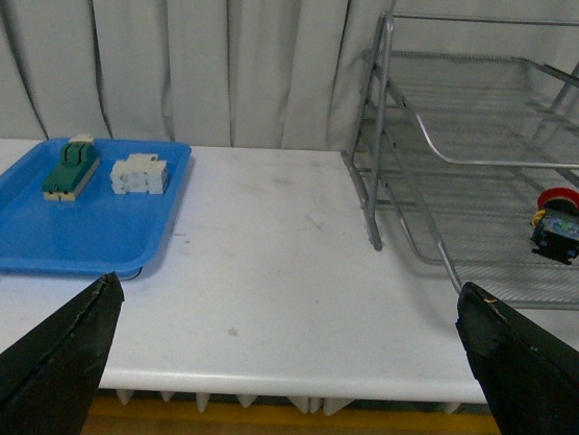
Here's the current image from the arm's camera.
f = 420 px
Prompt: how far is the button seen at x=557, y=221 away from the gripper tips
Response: About 39 cm from the button seen at x=557, y=221.

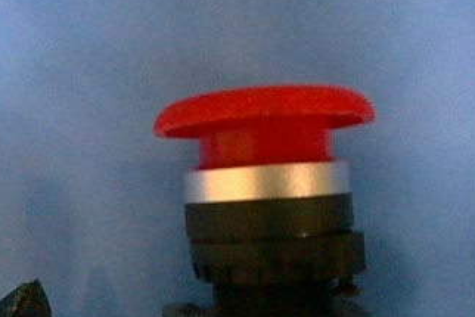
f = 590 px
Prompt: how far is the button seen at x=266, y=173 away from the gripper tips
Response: About 2 cm from the button seen at x=266, y=173.

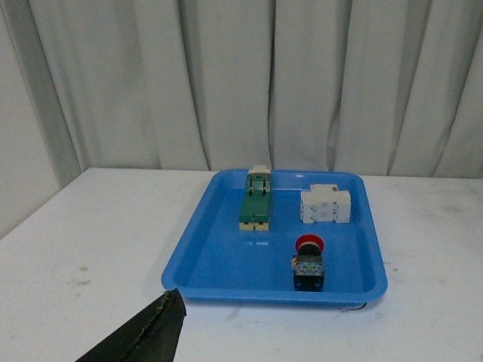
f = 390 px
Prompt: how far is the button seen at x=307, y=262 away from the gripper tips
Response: About 37 cm from the button seen at x=307, y=262.

